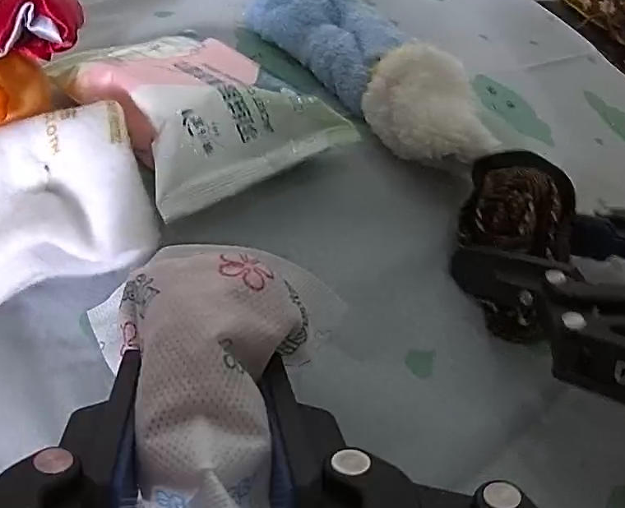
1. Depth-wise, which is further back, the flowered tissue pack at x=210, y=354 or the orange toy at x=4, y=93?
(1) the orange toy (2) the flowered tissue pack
(1) the orange toy
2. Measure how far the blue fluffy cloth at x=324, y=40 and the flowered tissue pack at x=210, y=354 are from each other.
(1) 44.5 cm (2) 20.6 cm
(2) 20.6 cm
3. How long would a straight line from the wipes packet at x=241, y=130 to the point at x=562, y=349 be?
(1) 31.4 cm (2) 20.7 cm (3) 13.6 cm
(3) 13.6 cm
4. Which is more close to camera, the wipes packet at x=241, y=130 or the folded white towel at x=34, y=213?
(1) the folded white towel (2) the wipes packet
(1) the folded white towel
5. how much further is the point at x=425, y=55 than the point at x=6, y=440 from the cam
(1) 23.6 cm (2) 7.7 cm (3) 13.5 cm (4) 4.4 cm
(2) 7.7 cm
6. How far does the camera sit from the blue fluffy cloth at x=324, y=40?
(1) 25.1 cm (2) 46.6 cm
(1) 25.1 cm
